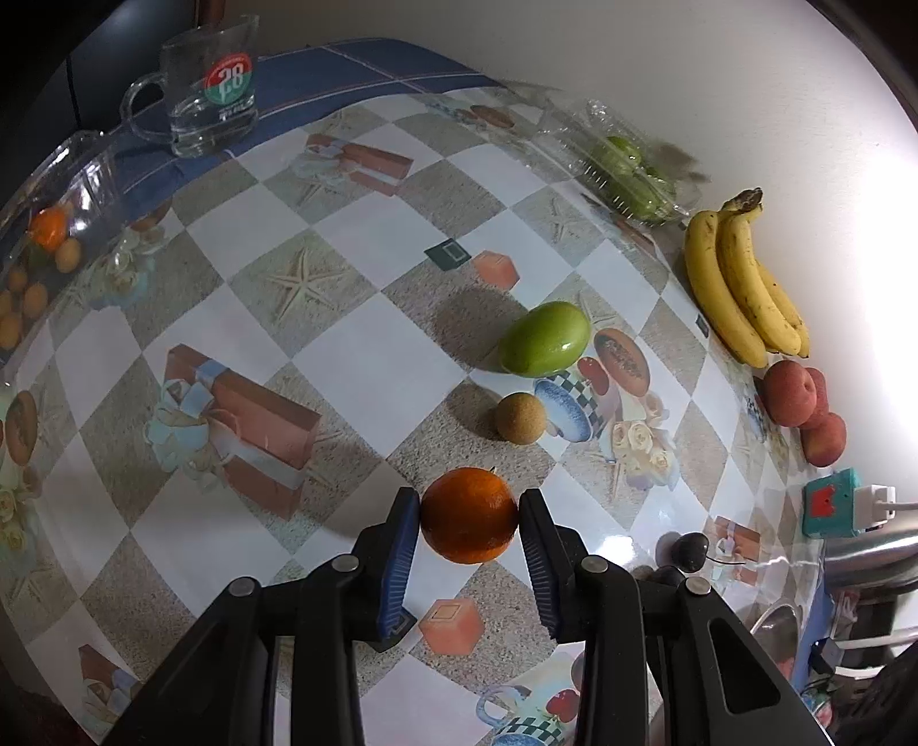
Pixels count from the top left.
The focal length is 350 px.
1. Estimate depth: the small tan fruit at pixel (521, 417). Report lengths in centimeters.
Somewhere near 15.9 cm.
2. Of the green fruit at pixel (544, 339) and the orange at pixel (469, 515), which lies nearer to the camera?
Closer: the orange
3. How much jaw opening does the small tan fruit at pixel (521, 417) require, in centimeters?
My estimate is 2.5 cm.
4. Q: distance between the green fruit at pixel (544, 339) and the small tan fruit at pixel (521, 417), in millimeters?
Best guess: 39 mm.
